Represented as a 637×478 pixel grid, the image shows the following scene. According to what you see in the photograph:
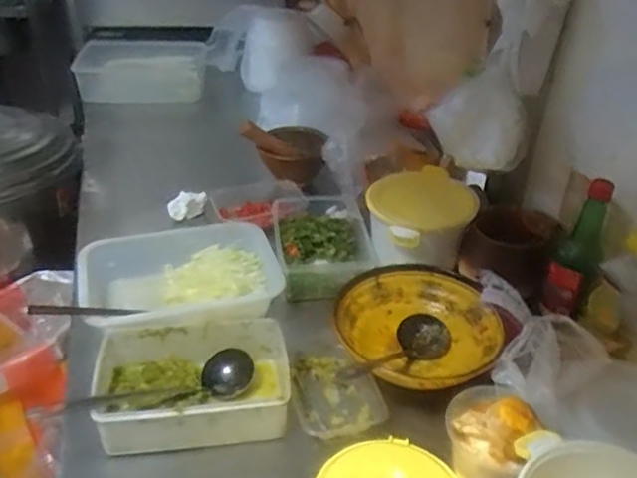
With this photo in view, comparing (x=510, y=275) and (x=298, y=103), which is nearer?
(x=510, y=275)

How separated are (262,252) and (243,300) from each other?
183mm

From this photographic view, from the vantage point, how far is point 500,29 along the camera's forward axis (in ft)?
3.294

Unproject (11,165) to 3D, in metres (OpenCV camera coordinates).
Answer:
(-0.615, -0.147, 1.291)

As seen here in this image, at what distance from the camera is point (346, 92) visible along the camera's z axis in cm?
137.0

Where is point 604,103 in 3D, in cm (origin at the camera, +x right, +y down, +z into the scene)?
(43.9, -20.9, 98.9)

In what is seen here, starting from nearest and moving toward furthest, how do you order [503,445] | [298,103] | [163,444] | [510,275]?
[503,445] → [163,444] → [510,275] → [298,103]

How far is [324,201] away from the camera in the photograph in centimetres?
122.7

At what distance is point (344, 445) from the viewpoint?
804mm

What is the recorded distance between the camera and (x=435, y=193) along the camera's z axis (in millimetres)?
1098

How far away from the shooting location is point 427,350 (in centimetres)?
93.5

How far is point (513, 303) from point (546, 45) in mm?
396

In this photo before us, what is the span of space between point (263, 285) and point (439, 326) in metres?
0.287

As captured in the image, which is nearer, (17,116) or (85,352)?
(85,352)

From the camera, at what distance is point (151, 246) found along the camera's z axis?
109.7 centimetres

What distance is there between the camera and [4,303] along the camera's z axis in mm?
1303

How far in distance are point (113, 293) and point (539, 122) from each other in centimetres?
75.2

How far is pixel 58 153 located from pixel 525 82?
3.007 feet

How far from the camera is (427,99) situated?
1.392m

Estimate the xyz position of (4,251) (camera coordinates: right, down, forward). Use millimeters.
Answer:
(-650, 26, 1333)

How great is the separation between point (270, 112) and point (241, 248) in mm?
476

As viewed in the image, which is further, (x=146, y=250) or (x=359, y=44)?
(x=359, y=44)

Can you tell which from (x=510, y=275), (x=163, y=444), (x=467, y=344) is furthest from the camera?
(x=510, y=275)
